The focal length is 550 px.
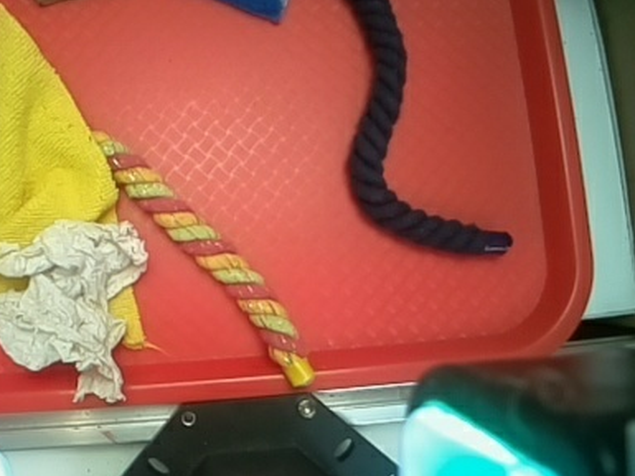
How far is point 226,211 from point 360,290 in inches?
3.25

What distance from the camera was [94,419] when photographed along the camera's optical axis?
26.9cm

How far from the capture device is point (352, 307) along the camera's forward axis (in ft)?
0.972

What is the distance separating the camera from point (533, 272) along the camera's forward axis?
32.0 centimetres

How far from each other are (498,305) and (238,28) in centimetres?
20.8

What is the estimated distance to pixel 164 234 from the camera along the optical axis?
0.277 meters

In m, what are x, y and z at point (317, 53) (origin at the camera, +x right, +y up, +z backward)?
(0.001, 0.102, -0.306)

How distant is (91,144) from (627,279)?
316 mm

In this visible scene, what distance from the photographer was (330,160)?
30.2 centimetres

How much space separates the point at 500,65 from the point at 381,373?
7.34 inches

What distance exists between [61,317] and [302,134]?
0.519 feet

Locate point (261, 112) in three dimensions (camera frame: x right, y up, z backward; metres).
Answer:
(-0.029, 0.068, -0.297)

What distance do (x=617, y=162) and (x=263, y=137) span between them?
21.4cm

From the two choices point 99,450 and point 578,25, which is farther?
point 578,25

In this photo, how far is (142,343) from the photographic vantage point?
268 mm

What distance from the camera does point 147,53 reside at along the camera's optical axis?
28.6 centimetres

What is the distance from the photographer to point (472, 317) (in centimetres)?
31.0

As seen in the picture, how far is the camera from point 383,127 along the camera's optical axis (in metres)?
0.301

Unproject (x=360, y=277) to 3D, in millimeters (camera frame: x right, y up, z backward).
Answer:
(23, -21, -299)
